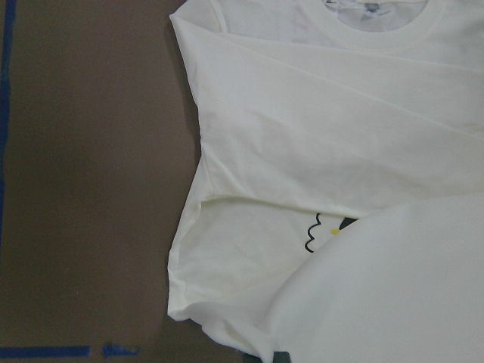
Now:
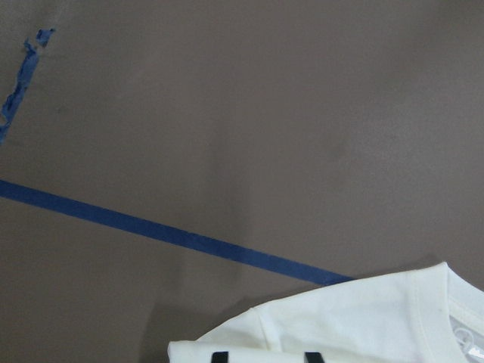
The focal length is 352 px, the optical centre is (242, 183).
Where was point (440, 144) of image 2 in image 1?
out of view
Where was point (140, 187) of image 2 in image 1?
out of view
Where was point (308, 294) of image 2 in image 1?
out of view
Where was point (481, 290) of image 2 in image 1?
out of view
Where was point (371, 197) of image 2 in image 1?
out of view
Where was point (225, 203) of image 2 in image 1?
out of view
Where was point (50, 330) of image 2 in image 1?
[91, 25]
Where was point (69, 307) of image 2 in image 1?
[98, 11]
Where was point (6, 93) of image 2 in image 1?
out of view
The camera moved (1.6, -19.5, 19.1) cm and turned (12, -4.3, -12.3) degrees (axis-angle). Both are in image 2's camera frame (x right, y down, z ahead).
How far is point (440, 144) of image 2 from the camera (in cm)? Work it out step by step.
Match in image 1: out of view, so can't triangulate
Depth ≈ 25.9 cm
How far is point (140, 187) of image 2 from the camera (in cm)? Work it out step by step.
Match in image 1: out of view, so can't triangulate
Depth ≈ 23.0 cm
